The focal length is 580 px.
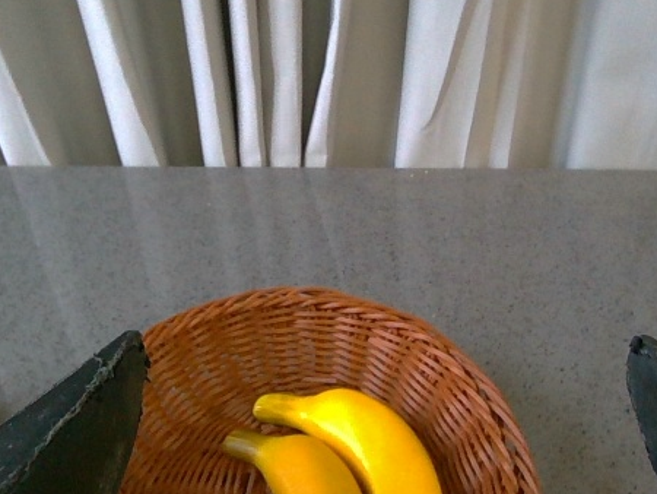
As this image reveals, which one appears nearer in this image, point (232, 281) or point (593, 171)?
point (232, 281)

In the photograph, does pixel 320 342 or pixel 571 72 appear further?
pixel 571 72

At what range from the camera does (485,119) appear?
1.923ft

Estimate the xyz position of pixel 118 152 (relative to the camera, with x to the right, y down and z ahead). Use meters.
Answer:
(-0.247, -0.111, 0.683)

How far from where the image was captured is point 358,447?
0.299 metres

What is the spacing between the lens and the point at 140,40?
23.27 inches

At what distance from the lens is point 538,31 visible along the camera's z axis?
53.1 cm

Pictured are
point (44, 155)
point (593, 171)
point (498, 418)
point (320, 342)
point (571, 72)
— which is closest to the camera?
point (498, 418)

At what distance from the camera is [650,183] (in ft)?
1.956

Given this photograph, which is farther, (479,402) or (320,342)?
(320,342)

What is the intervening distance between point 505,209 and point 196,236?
0.298 metres

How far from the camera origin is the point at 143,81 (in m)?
0.610

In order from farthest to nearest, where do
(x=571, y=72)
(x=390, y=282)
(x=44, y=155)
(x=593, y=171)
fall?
1. (x=44, y=155)
2. (x=593, y=171)
3. (x=571, y=72)
4. (x=390, y=282)

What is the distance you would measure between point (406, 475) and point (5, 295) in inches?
14.41

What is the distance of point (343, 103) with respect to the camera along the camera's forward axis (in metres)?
0.597

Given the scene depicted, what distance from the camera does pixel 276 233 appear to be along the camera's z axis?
543mm

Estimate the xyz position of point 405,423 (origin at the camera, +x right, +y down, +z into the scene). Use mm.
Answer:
(44, 102, 340)

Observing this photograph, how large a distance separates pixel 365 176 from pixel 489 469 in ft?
1.292

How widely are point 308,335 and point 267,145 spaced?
0.319 m

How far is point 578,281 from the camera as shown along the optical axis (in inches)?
18.60

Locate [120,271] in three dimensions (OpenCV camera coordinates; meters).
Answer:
(-0.178, 0.020, 0.501)

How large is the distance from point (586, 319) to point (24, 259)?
0.473 metres

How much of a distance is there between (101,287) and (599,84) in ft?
1.619
